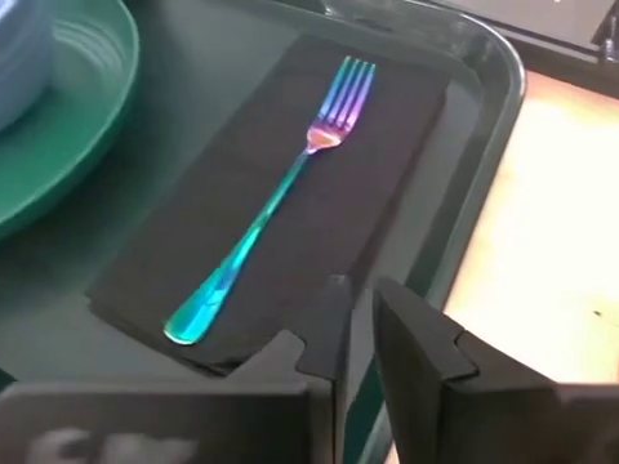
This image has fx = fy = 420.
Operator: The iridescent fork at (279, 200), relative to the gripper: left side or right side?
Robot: Left.
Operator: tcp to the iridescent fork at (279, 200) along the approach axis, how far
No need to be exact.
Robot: Approx. 15 centimetres.
